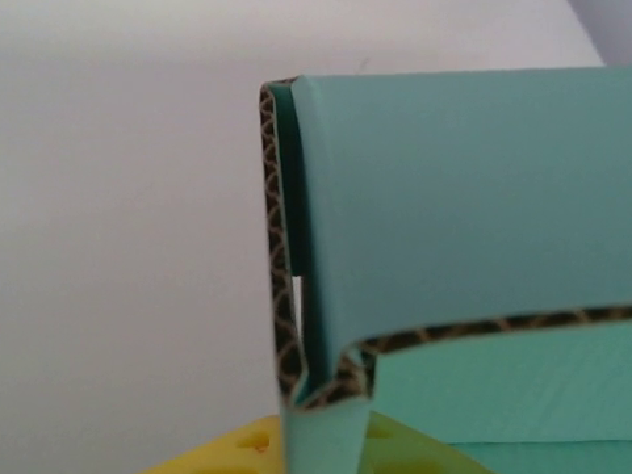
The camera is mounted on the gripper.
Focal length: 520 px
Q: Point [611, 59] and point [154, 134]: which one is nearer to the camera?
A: point [154, 134]
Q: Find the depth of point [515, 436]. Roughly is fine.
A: about 139 millimetres
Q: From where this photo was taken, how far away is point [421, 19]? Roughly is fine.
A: about 337 millimetres
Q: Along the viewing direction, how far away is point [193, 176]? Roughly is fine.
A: about 173 millimetres
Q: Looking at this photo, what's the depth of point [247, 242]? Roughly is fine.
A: about 175 millimetres
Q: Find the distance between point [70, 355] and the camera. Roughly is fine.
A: about 126 millimetres
